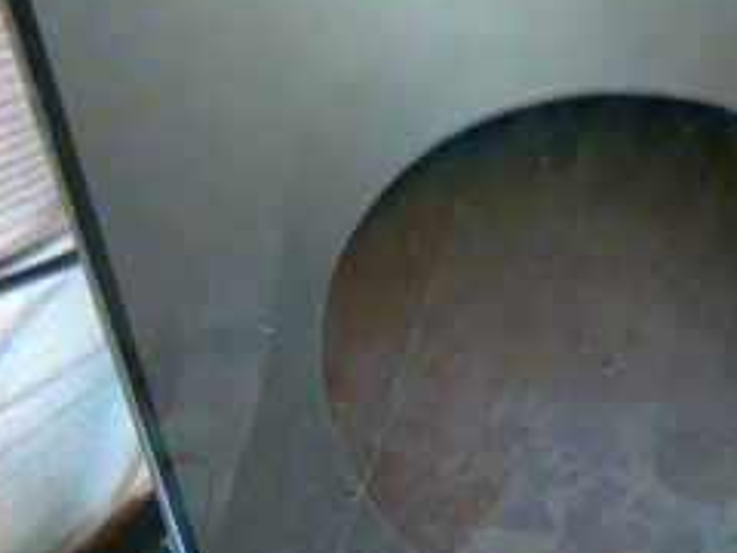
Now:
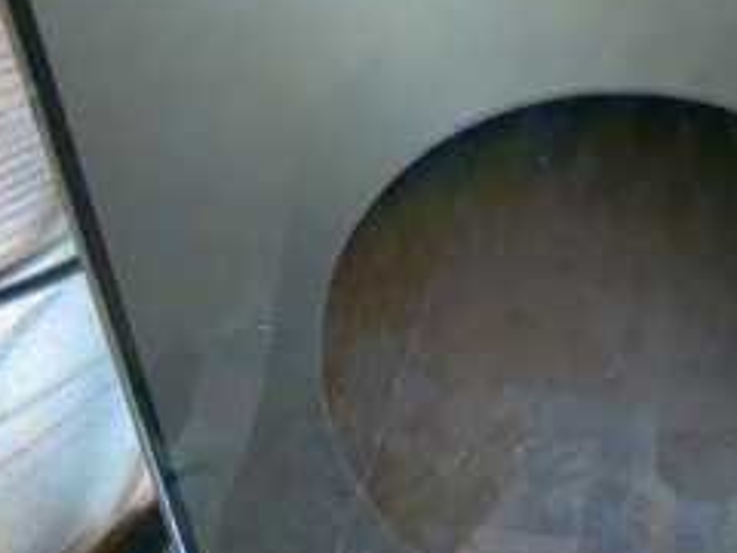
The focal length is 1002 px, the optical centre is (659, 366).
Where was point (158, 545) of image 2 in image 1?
[155, 535]
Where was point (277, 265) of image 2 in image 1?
moved
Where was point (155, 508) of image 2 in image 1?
[152, 498]
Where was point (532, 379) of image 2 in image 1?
moved
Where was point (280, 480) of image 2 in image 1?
moved
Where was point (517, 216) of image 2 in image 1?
moved
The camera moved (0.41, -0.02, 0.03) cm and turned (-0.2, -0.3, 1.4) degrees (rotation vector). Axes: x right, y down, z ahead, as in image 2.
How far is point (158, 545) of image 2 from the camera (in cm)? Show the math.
Match in image 1: (155, 535)
Lens distortion: small
Corrected for the turn = (155, 535) rotated by (0.2, 0.3, -1.4) degrees = (166, 543)
Shift in x = 166 - 158 = 8 px, too small to triangulate
Depth by eye ~ 49.5 cm
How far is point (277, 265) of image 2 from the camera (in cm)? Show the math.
Match in image 1: it moved, so can't triangulate
Depth by eye ~ 7.4 cm
